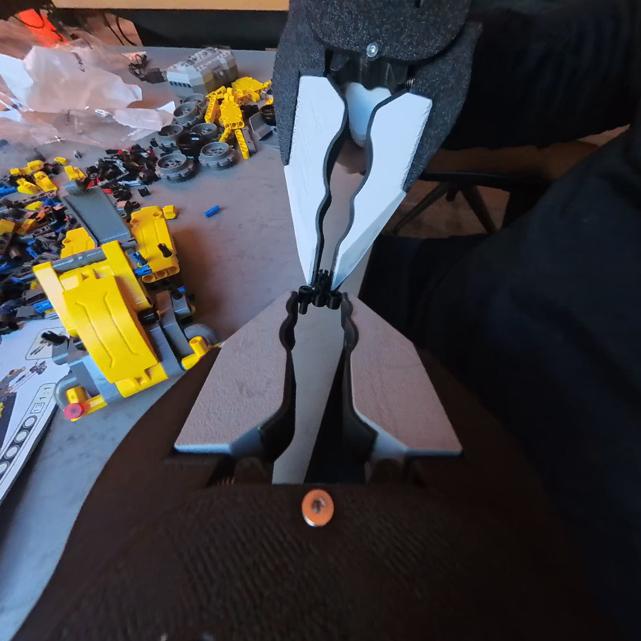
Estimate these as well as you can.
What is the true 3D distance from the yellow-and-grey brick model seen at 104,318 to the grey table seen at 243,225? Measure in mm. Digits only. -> 143
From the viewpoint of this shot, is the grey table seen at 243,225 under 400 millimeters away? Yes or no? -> yes
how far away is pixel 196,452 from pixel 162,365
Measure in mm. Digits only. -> 104
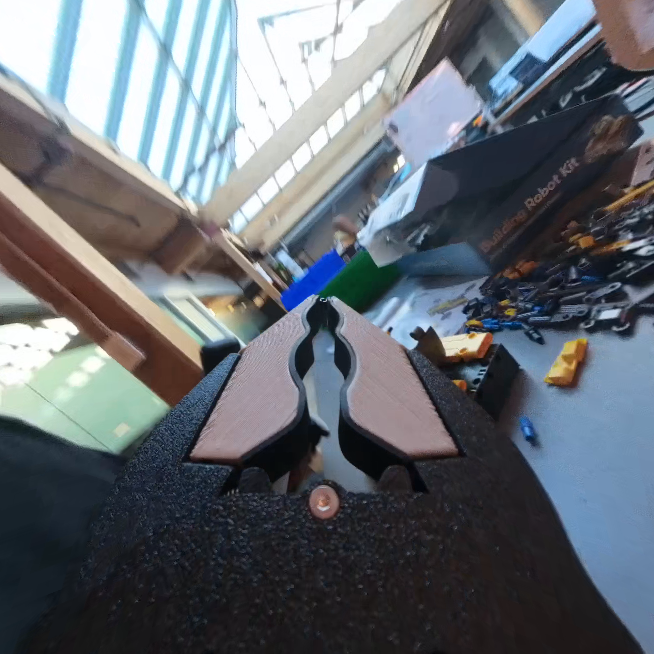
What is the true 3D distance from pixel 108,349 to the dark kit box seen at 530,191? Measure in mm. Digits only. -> 1130
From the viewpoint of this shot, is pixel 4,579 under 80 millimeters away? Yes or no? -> no
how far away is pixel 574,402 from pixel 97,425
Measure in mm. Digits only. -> 3607
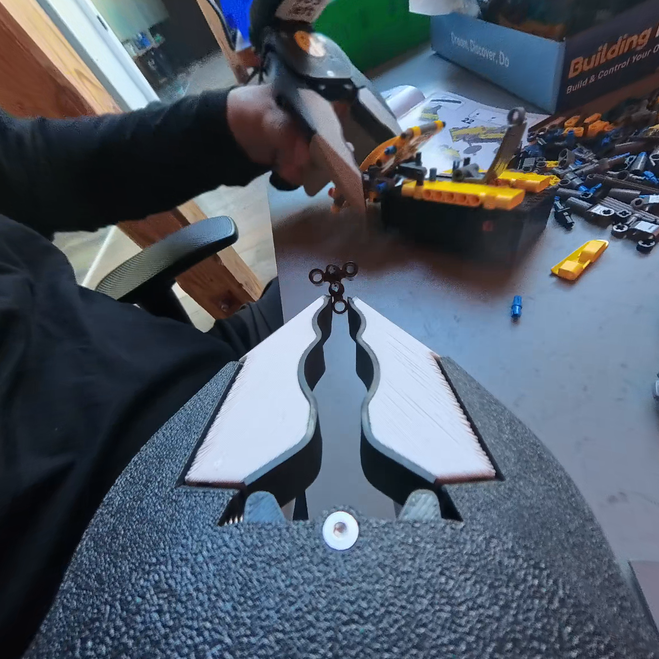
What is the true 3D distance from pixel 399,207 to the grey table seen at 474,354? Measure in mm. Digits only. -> 124
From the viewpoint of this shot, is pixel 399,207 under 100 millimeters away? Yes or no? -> no
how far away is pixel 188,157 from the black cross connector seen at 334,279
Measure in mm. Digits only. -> 275
